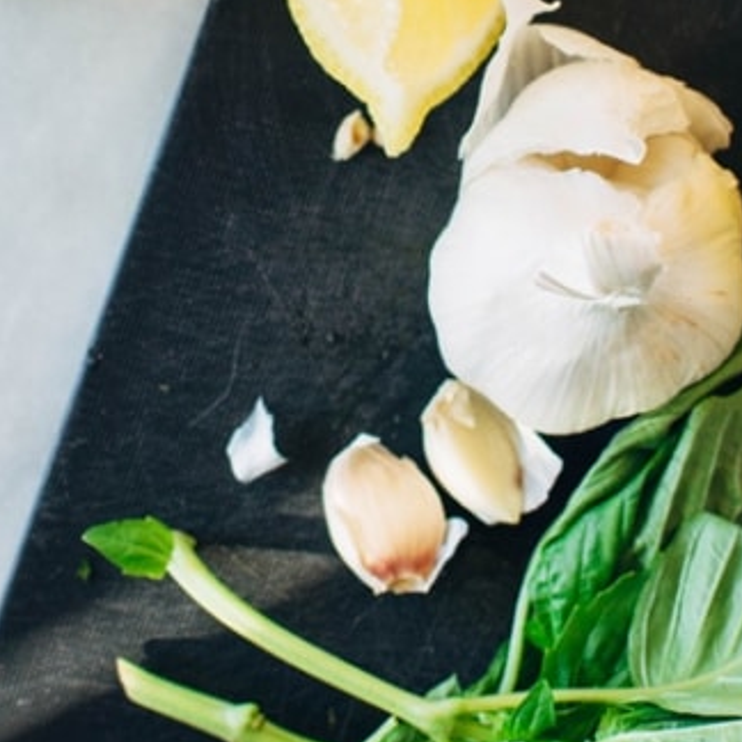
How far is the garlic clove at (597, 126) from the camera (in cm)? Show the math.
Edges: (467, 158), (729, 136)
Real size: about 4.3 cm
Size in the image = sqrt((729 - 467)^2 + (158 - 136)^2) = 263 px
Focal length: about 3100 px
Distance from the camera = focal length * real size / size in the image = 3100 * 4.3 / 263 = 50.7 cm
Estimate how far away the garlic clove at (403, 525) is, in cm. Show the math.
Edges: (331, 461), (437, 580)
Real size: about 2.7 cm
Size in the image = sqrt((437 - 331)^2 + (580 - 461)^2) = 159 px
Distance from the camera = focal length * real size / size in the image = 3100 * 2.7 / 159 = 52.6 cm
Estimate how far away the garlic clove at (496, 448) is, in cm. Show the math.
Edges: (421, 415), (545, 502)
Real size: about 2.6 cm
Size in the image = sqrt((545 - 421)^2 + (502 - 415)^2) = 151 px
Distance from the camera = focal length * real size / size in the image = 3100 * 2.6 / 151 = 53.4 cm
